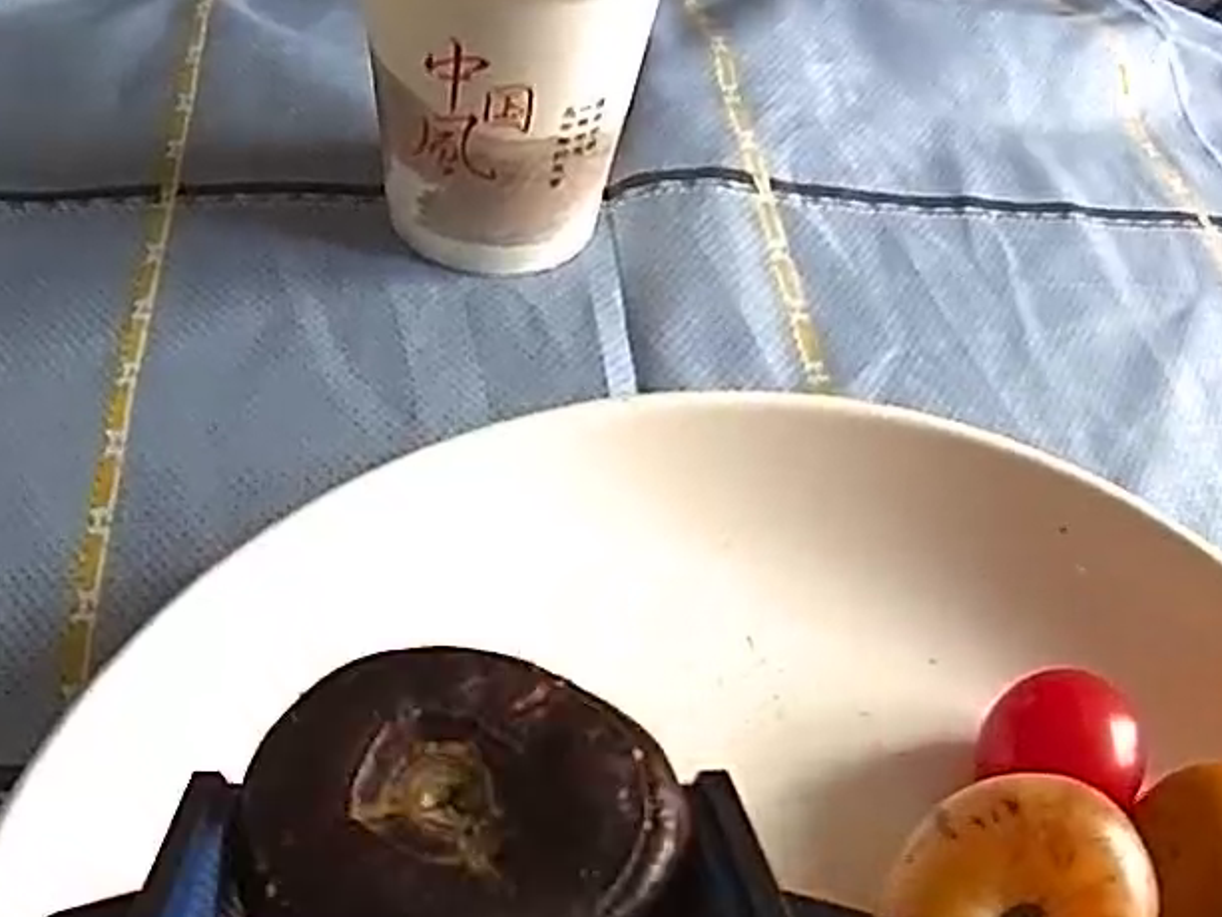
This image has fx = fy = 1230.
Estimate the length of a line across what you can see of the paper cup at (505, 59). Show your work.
Real size ~ 6.0 cm
Opposite edges: (375, 79), (649, 38)
Apparent size = sqrt((649 - 375)**2 + (79 - 38)**2) = 277 px
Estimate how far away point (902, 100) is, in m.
0.347
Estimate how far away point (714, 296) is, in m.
0.288
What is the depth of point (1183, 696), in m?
0.201
